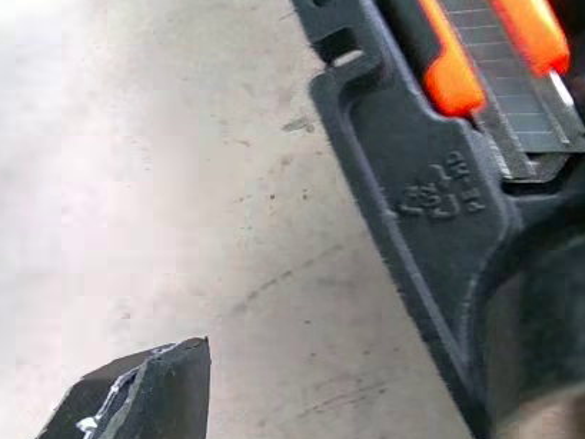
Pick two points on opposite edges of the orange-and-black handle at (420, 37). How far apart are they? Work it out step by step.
Real size ≈ 1.1 cm
Opposite edges: (402, 48), (450, 22)
Apparent size = √((450 - 402)² + (48 - 22)²) = 55 px
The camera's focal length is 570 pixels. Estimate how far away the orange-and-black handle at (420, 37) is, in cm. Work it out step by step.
Depth = focal length · real size / apparent size = 570 · 1.1 / 55 = 11.4 cm
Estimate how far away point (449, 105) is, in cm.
11.6
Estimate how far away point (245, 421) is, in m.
0.143
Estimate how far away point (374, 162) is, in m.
0.116
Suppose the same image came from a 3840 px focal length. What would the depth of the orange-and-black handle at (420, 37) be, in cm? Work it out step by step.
Depth = focal length · real size / apparent size = 3840 · 1.1 / 55 = 76.8 cm
